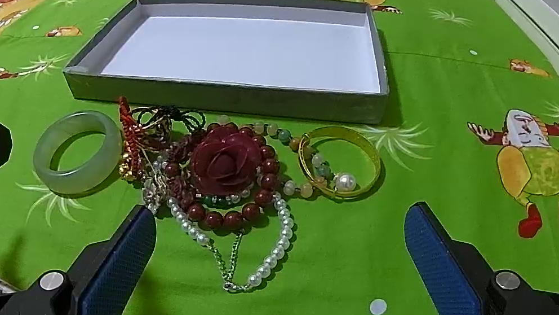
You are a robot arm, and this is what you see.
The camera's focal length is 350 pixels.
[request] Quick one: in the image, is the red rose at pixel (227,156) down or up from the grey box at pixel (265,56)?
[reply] down
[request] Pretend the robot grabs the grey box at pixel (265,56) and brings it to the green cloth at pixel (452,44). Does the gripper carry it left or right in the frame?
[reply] right
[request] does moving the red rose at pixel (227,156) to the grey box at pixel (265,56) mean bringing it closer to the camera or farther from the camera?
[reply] farther
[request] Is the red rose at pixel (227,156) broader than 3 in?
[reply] no
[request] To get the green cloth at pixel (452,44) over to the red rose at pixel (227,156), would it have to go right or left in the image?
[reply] left
